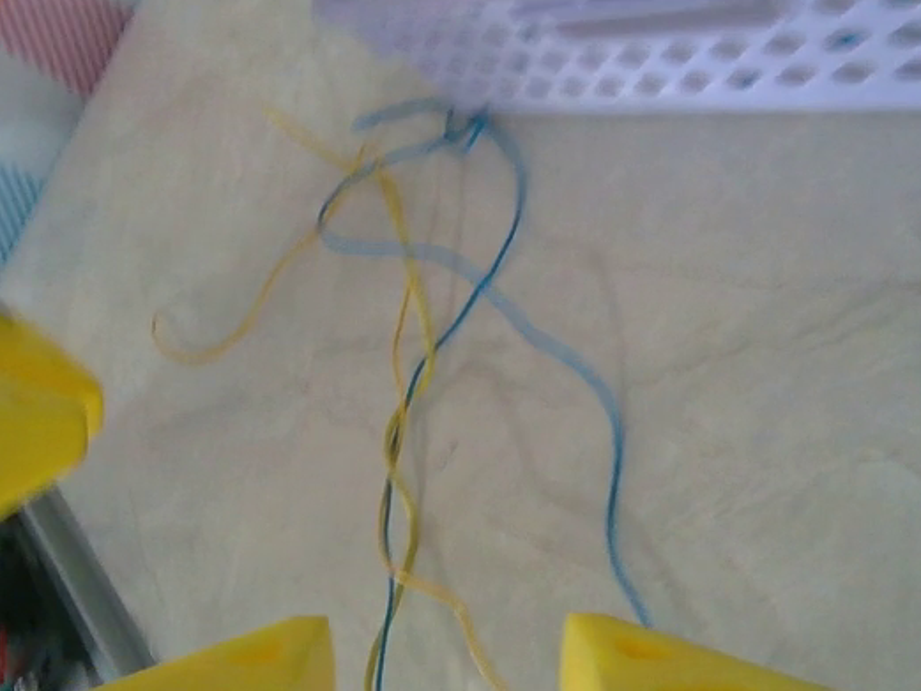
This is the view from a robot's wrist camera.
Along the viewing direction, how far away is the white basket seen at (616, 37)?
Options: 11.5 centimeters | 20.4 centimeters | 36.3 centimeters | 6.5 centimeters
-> 20.4 centimeters
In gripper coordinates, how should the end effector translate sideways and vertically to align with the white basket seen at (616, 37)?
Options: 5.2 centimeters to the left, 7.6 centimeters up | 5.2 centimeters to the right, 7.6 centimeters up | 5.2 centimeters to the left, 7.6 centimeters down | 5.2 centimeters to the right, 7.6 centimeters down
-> 5.2 centimeters to the right, 7.6 centimeters up
